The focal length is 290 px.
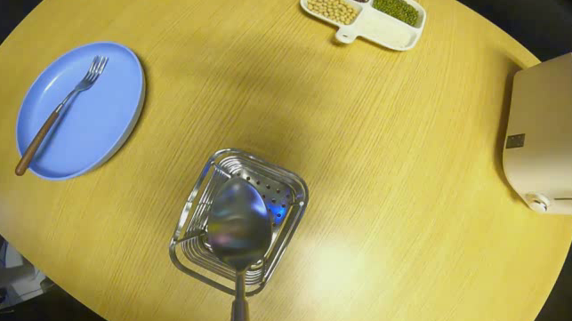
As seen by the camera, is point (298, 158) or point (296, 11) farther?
point (296, 11)

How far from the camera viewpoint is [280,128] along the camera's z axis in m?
0.304

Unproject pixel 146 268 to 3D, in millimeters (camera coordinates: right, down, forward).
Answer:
(-148, 127, 264)

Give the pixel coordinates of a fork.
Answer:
(43, 133)

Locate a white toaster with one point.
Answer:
[561, 140]

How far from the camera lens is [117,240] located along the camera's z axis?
0.886 ft

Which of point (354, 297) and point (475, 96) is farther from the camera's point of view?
point (475, 96)

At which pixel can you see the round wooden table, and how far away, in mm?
[379, 140], 304 mm

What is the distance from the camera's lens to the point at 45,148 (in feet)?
0.947

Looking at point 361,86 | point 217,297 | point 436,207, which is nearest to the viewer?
point 217,297

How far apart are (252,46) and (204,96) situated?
95 millimetres

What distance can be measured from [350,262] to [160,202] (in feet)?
0.685

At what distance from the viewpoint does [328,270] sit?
267 millimetres

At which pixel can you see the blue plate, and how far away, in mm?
(103, 123), 298 mm

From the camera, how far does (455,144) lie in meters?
0.310

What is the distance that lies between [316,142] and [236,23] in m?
0.211

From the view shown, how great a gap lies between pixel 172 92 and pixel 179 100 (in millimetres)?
18

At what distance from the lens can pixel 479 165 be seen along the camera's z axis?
0.306 metres

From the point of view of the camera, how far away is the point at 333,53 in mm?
332

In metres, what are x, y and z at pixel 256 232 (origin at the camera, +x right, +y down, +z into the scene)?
(-0.016, 0.046, 0.160)

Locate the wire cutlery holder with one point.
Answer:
(281, 189)

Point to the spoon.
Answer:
(237, 225)

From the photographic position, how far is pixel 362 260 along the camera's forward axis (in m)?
0.272
